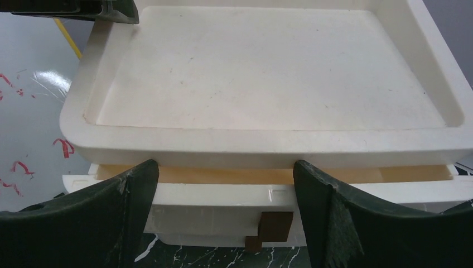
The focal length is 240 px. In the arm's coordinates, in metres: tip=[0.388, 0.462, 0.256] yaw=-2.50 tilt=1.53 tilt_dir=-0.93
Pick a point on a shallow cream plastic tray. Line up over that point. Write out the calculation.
Shallow cream plastic tray: at (268, 146)
Going straight down, the gripper lands at: (224, 165)
Error right in the picture ~ 0.026 m
Error up in the picture ~ 0.002 m
Picture right, in the arm's axes = (cos(yaw), sin(yaw)) = (cos(-2.50), sin(-2.50)) = (-0.801, -0.598)
Picture up, in the arm's axes = (-sin(yaw), cos(yaw)) = (0.598, -0.801)
Move = error right * picture right + error up * picture up = 0.026 * (-0.801, -0.598) + 0.002 * (0.598, -0.801) = (-0.020, -0.017) m
Target = tip + move = (0.388, 0.462) + (-0.020, -0.017) = (0.368, 0.445) m
Distance to move = sqrt((-0.020)**2 + (-0.017)**2) = 0.026 m
Lined up to begin with (within 0.02 m)? 0.026 >= 0.02, so no
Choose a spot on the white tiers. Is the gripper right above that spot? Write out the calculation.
White tiers: at (212, 195)
Going straight down, the gripper lands at: (224, 165)
Error right in the picture ~ -0.006 m
Error up in the picture ~ -0.020 m
Picture right, in the arm's axes = (cos(yaw), sin(yaw)) = (cos(-2.50), sin(-2.50)) = (-0.801, -0.598)
Picture up, in the arm's axes = (-sin(yaw), cos(yaw)) = (0.598, -0.801)
Move = error right * picture right + error up * picture up = -0.006 * (-0.801, -0.598) + (-0.020) * (0.598, -0.801) = (-0.007, 0.020) m
Target = tip + move = (0.388, 0.462) + (-0.007, 0.020) = (0.381, 0.482) m
Distance to move = sqrt((-0.007)**2 + 0.020**2) = 0.021 m
Lined up (within 0.02 m)? 0.021 >= 0.02, so no
